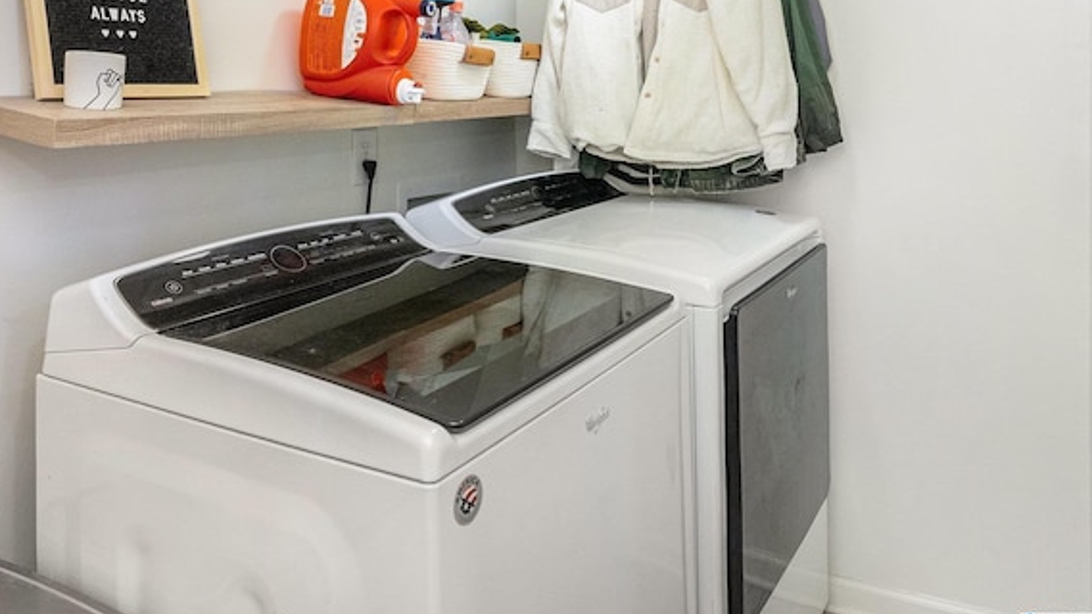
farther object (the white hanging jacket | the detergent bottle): the white hanging jacket
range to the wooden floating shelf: 6.0 feet
